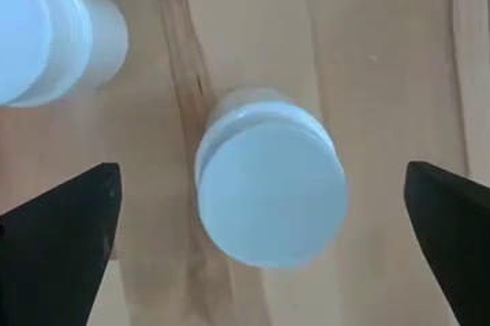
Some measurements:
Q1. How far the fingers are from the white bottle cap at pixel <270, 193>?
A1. 0.2 inches

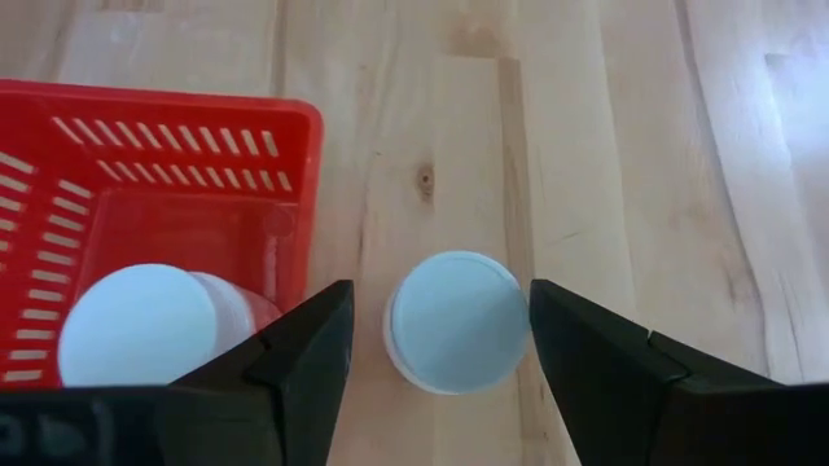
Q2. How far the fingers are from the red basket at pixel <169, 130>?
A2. 4.5 inches

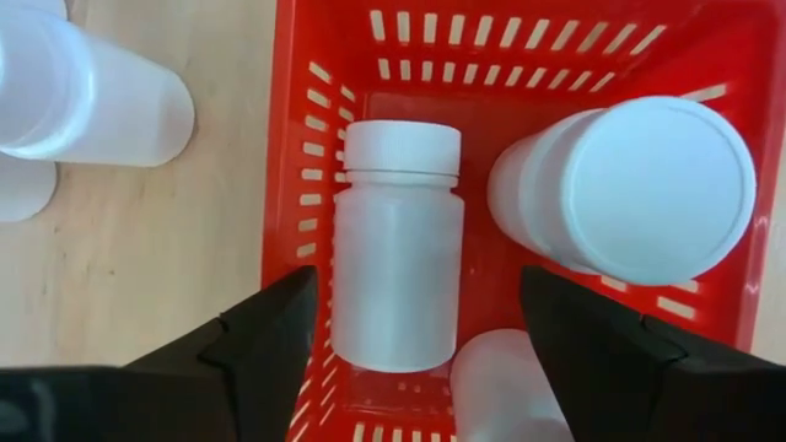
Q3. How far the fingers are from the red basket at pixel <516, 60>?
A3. 2.9 inches

